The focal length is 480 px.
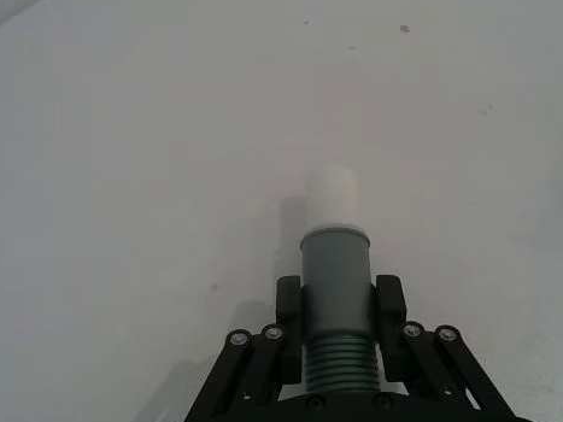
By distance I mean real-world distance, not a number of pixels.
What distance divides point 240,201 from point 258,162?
2.0 centimetres

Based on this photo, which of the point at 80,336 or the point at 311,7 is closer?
the point at 80,336

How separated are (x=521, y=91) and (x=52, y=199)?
0.219 m

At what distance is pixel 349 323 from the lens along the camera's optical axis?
0.486 feet

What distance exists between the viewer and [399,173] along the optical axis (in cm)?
19.7

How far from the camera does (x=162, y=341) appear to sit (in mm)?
173

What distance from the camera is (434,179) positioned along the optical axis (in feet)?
0.644

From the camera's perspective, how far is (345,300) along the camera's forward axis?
152 mm

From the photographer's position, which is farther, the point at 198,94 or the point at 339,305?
the point at 198,94

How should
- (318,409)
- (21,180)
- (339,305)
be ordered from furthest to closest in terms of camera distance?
(21,180) > (339,305) > (318,409)

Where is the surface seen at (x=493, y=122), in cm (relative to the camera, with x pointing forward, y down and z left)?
(21.5, -4.1, -9.9)

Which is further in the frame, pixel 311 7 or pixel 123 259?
pixel 311 7

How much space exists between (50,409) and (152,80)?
0.480ft

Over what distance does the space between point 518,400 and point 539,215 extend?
0.257 feet

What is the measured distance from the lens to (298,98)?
0.220 m

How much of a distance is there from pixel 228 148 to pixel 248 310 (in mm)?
73

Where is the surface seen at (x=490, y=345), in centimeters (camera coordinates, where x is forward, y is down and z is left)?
(16.0, 4.8, -7.4)

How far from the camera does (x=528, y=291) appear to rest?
0.563ft

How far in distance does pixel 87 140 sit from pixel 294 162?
0.296 ft

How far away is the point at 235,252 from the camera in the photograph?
189 mm

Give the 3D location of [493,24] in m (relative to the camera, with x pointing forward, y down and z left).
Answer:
(0.252, -0.101, -0.115)

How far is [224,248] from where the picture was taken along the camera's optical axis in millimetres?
190

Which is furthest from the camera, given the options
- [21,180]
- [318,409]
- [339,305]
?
[21,180]
